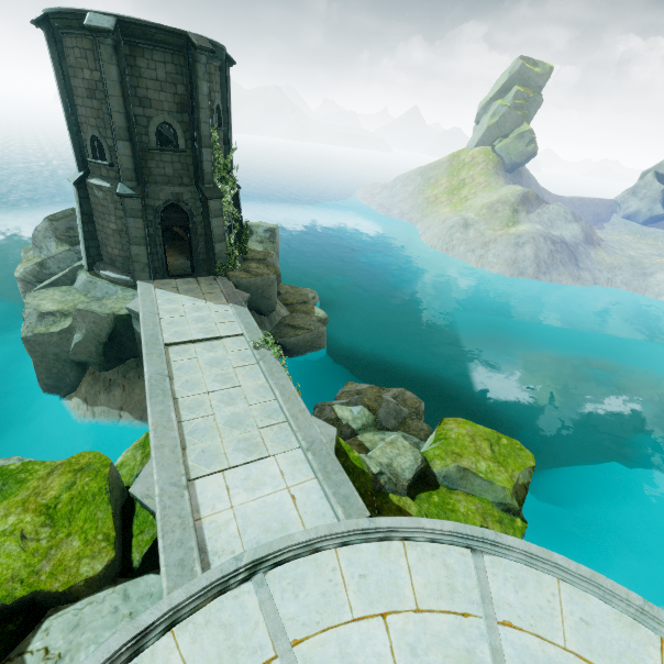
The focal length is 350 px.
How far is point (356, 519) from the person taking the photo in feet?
24.8

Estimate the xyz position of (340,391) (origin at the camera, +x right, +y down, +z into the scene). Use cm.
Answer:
(45, 319, 1862)

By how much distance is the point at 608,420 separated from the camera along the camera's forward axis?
93.7 feet

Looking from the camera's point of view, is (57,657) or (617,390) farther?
(617,390)

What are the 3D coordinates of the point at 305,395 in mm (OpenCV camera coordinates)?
(-1564, 3718, 20624)

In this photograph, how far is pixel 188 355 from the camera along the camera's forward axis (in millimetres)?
12478

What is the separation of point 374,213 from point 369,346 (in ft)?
116

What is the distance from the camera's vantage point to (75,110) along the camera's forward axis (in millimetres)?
15191

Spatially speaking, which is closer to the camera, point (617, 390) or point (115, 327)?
point (115, 327)

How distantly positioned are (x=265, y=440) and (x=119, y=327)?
985 centimetres

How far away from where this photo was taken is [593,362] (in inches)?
1349

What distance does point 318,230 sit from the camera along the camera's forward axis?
65682 millimetres

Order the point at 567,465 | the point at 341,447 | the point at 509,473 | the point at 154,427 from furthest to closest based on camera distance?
the point at 567,465 > the point at 509,473 > the point at 341,447 > the point at 154,427

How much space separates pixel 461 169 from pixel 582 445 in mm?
50849

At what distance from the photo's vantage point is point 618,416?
93.6 feet

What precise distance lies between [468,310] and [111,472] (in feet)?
119

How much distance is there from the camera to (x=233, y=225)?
20832 millimetres

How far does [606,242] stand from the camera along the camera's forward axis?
49713 mm

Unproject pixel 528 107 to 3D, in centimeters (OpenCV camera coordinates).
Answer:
(3349, -3828, 6003)

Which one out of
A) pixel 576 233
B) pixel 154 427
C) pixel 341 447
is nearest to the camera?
pixel 154 427

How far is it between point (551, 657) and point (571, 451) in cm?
2260

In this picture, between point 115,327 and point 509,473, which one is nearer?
point 509,473

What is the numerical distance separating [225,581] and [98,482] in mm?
3870
